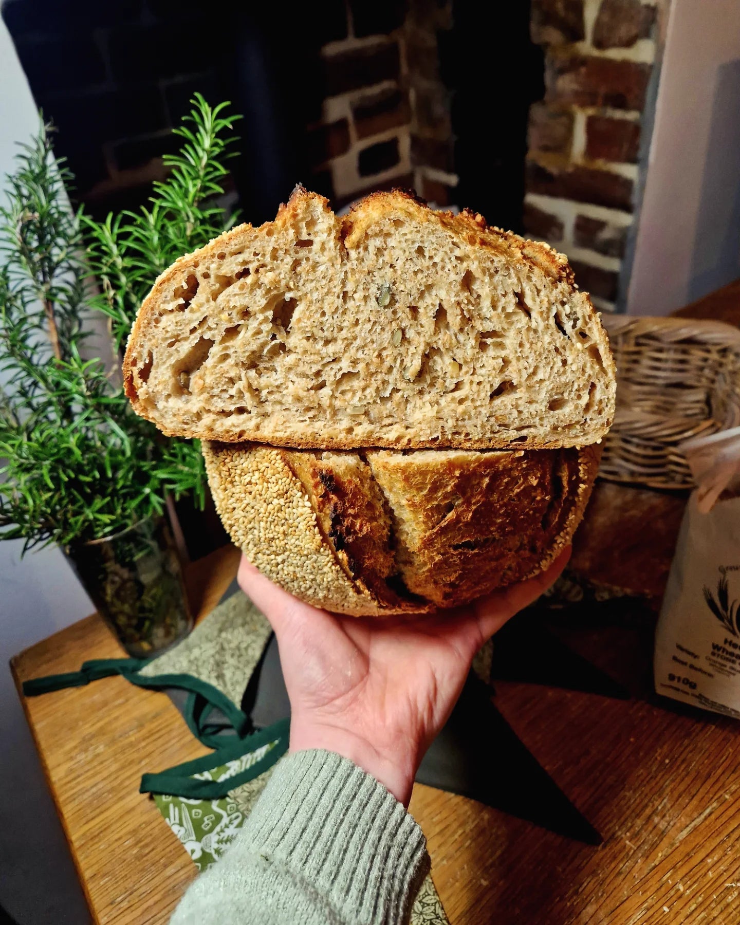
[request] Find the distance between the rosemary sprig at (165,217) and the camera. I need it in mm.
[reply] 679 millimeters
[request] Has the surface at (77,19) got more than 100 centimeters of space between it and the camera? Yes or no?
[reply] no
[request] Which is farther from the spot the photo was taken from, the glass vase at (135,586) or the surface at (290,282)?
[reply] the glass vase at (135,586)
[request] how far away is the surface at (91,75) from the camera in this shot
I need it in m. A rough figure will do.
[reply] 0.71 meters
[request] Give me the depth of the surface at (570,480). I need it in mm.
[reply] 545 millimeters
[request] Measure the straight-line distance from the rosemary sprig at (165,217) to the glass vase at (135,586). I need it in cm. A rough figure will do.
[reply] 28 centimeters
